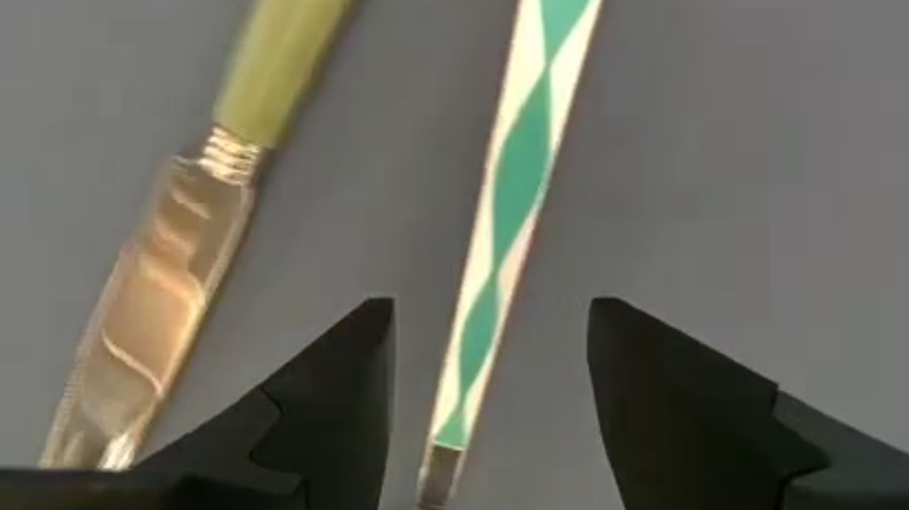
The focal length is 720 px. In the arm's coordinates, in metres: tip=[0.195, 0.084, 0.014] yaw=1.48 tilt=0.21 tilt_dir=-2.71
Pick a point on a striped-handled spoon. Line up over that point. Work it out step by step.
Striped-handled spoon: pixel (539, 129)
Where the gripper would land: (493, 273)
Gap right in the image ≈ 0.009 m
Gap up in the image ≈ 0.028 m
Image right, in the arm's axes = (cos(yaw), sin(yaw)) = (cos(1.48), sin(1.48)) = (0.091, 0.996)
Image up, in the arm's axes = (-sin(yaw), cos(yaw)) = (-0.996, 0.091)
Move = gap right × image right + gap up × image up = 0.009 × (0.091, 0.996) + 0.028 × (-0.996, 0.091) = (-0.027, 0.012) m
New position = tip + move = (0.195, 0.084) + (-0.027, 0.012) = (0.168, 0.096) m
Distance to move = √((-0.027)² + 0.012²) = 0.030 m
Lined up before the move (within 0.02 m)? 0.030 ≥ 0.02, so no
